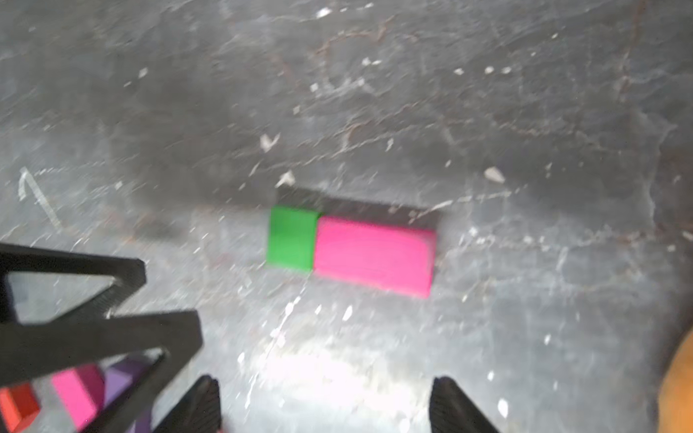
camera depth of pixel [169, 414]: 8 centimeters
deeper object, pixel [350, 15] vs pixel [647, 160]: pixel [350, 15]
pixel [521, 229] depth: 16 centimeters
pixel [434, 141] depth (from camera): 17 centimeters
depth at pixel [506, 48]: 16 centimeters
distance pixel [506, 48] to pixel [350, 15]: 8 centimeters
